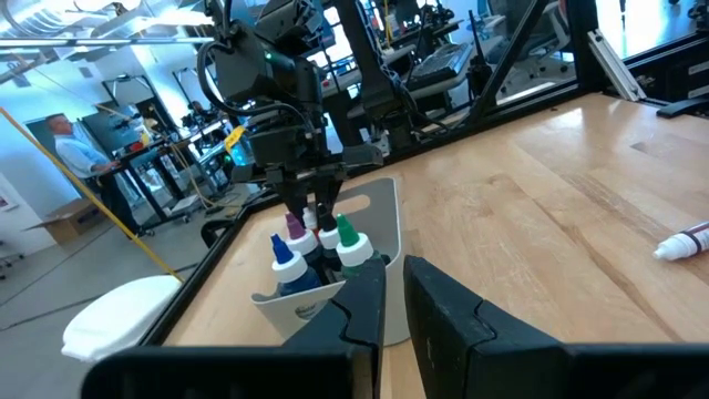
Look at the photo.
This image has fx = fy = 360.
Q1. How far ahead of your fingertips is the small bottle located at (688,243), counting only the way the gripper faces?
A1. 145 mm.

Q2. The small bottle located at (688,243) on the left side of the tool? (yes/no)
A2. No.

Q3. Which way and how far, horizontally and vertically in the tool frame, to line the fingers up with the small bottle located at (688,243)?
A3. 237 mm to the right / 64 mm down.

